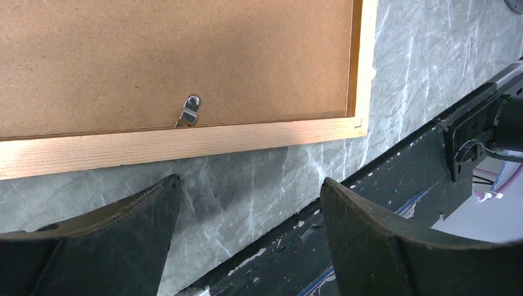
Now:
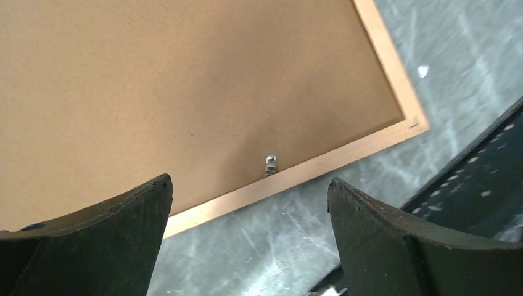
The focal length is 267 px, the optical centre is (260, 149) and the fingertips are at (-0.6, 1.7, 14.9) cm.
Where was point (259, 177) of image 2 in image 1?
[164, 125]
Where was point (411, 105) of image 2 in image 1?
[364, 103]
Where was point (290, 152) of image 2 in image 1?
[223, 102]
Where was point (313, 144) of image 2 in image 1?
[255, 105]
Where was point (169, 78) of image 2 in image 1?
out of view
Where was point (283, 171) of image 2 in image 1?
[206, 127]
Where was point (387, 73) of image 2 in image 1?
[360, 58]
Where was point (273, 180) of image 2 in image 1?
[187, 136]
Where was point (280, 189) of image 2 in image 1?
[194, 153]
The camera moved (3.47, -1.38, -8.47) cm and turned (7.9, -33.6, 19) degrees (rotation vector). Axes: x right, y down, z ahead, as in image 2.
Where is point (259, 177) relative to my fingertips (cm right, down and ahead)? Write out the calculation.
In image 1: (164, 125)
Lens distortion: small
With the camera's turn undone = (164, 125) rotated by (-7.9, 33.6, -19) degrees = (327, 168)
Disparity in x = 327 - 259 = 68 px
Pixels from centre = 327 - 260 = 67 px
Depth = (focal length · move right - pixels from centre · move ahead) / disparity = (267 · 3.47 - 67 · (-8.47)) / 68 = (926.49 - (-567.49)) / 68 = 1493.98 / 68 = 22.0 cm
Right of the camera = (x - centre x) · depth / focal length = (259 - 260) · 22.0 / 267 = -0.1 cm
Down from the camera = (y - centre y) · depth / focal length = (177 - 149) · 22.0 / 267 = 2.3 cm
Offset = (right, down, depth) - fingertips = (-0.1, 2.3, 22.0) - (-0.6, 1.7, 14.9) = (0.5, 0.6, 7.1) cm
Between the fingers? no
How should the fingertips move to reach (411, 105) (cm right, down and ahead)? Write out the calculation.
In image 1: (364, 103)
Lens distortion: small
With the camera's turn undone = (364, 103) rotated by (-7.9, 33.6, -19) degrees = (592, 43)
Disparity in x = 592 - 411 = 181 px
Pixels from centre = 592 - 260 = 332 px
Depth = (focal length · move right - pixels from centre · move ahead) / disparity = (267 · 3.47 - 332 · (-8.47)) / 181 = (926.49 - (-2812.04)) / 181 = 3738.53 / 181 = 20.7 cm
Right of the camera = (x - centre x) · depth / focal length = (411 - 260) · 20.7 / 267 = 11.7 cm
Down from the camera = (y - centre y) · depth / focal length = (105 - 149) · 20.7 / 267 = -3.4 cm
Offset = (right, down, depth) - fingertips = (11.7, -3.4, 20.7) - (-0.6, 1.7, 14.9) = (12.3, -5.1, 5.8) cm
Between the fingers? no
